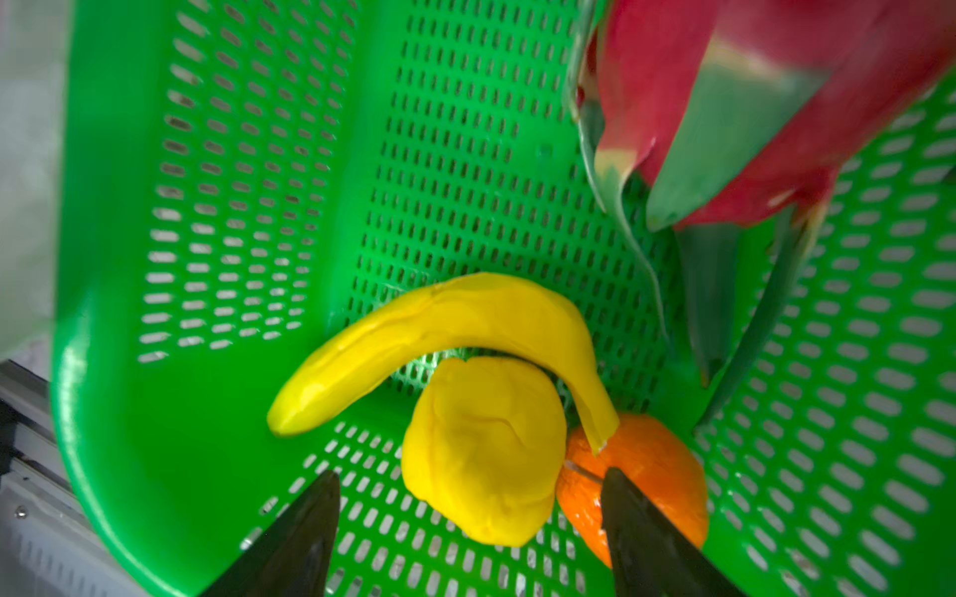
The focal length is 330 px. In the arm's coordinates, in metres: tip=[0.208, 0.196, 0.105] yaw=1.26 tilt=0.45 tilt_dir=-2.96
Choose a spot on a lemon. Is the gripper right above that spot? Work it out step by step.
Lemon: pixel (481, 413)
Where the gripper would land: (482, 441)
Error right in the picture: about -0.001 m
Error up in the picture: about 0.008 m
Picture right, in the arm's axes = (cos(yaw), sin(yaw)) = (cos(1.26), sin(1.26)) = (0.306, 0.952)
Picture up, in the arm's axes = (-sin(yaw), cos(yaw)) = (-0.952, 0.306)
Move = error right * picture right + error up * picture up = -0.001 * (0.306, 0.952) + 0.008 * (-0.952, 0.306) = (-0.008, 0.001) m
Target = tip + move = (0.208, 0.196) + (-0.008, 0.001) = (0.200, 0.197) m
Distance to move = sqrt((-0.008)^2 + 0.001^2) = 0.008 m
Lined up (within 0.02 m)? 0.008 < 0.02, so yes
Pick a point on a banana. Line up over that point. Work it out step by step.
Banana: pixel (466, 310)
Where the gripper would land: (482, 441)
Error right in the picture: about -0.011 m
Error up in the picture: about 0.042 m
Picture right, in the arm's axes = (cos(yaw), sin(yaw)) = (cos(1.26), sin(1.26)) = (0.306, 0.952)
Picture up, in the arm's axes = (-sin(yaw), cos(yaw)) = (-0.952, 0.306)
Move = error right * picture right + error up * picture up = -0.011 * (0.306, 0.952) + 0.042 * (-0.952, 0.306) = (-0.043, 0.002) m
Target = tip + move = (0.208, 0.196) + (-0.043, 0.002) = (0.165, 0.198) m
Distance to move = sqrt((-0.043)^2 + 0.002^2) = 0.043 m
Already lined up (within 0.02 m)? 0.043 >= 0.02, so no
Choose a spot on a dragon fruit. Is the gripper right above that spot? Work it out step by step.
Dragon fruit: pixel (725, 103)
Where the gripper would land: (482, 441)
Error right in the picture: about 0.061 m
Error up in the picture: about 0.093 m
Picture right, in the arm's axes = (cos(yaw), sin(yaw)) = (cos(1.26), sin(1.26)) = (0.306, 0.952)
Picture up, in the arm's axes = (-sin(yaw), cos(yaw)) = (-0.952, 0.306)
Move = error right * picture right + error up * picture up = 0.061 * (0.306, 0.952) + 0.093 * (-0.952, 0.306) = (-0.070, 0.087) m
Target = tip + move = (0.208, 0.196) + (-0.070, 0.087) = (0.138, 0.283) m
Distance to move = sqrt((-0.070)^2 + 0.087^2) = 0.112 m
Lined up (within 0.02 m)? 0.112 >= 0.02, so no
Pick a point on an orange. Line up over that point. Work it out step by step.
Orange: pixel (657, 465)
Where the gripper would land: (482, 441)
Error right in the picture: about 0.065 m
Error up in the picture: about -0.014 m
Picture right, in the arm's axes = (cos(yaw), sin(yaw)) = (cos(1.26), sin(1.26)) = (0.306, 0.952)
Picture up, in the arm's axes = (-sin(yaw), cos(yaw)) = (-0.952, 0.306)
Move = error right * picture right + error up * picture up = 0.065 * (0.306, 0.952) + (-0.014) * (-0.952, 0.306) = (0.033, 0.058) m
Target = tip + move = (0.208, 0.196) + (0.033, 0.058) = (0.241, 0.254) m
Distance to move = sqrt(0.033^2 + 0.058^2) = 0.067 m
Already lined up (within 0.02 m)? 0.067 >= 0.02, so no
